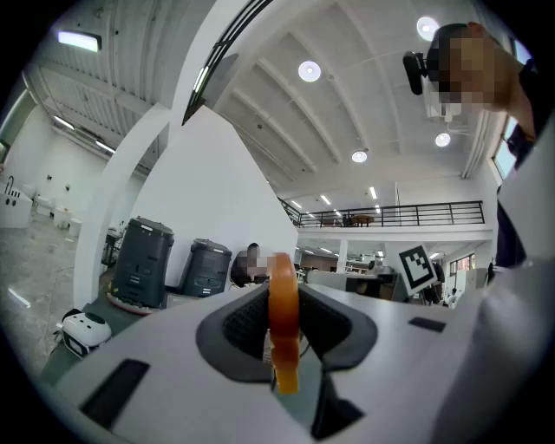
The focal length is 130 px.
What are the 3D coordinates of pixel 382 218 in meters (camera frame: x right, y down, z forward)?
(4.029, -0.152, 4.360)

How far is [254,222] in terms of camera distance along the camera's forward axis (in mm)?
3083

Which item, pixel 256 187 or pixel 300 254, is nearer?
pixel 256 187

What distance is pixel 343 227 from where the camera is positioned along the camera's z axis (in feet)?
17.244

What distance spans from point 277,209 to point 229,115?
524.9 centimetres

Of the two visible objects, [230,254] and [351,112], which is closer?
[230,254]

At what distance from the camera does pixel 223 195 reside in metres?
2.556

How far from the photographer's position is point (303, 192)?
26.159ft

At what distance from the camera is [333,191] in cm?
692.8

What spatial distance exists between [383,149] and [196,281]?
816.7 centimetres

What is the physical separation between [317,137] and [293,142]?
4.047 feet

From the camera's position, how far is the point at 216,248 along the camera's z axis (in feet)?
5.403

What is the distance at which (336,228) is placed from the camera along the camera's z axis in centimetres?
540.7

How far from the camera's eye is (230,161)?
8.772 feet

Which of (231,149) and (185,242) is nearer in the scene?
(185,242)

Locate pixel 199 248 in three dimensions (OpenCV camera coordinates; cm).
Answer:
(-106.6, 35.0, 154.8)

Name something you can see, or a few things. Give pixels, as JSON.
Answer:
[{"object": "bread", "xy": [284, 311]}]

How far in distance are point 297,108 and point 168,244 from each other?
20.537ft
